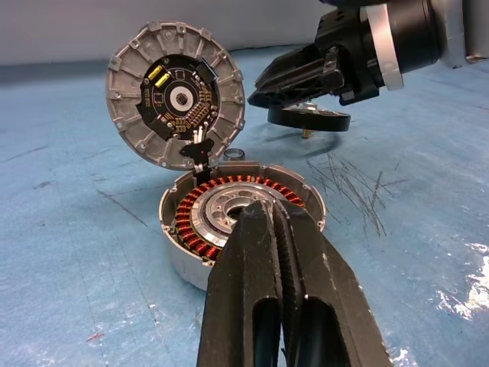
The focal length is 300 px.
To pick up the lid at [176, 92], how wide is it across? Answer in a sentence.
The width across the lid at [176, 92] works out to 3.6 in.
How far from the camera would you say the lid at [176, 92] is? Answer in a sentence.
Relative to the camera, the lid at [176, 92] sits at a depth of 7.5 in.
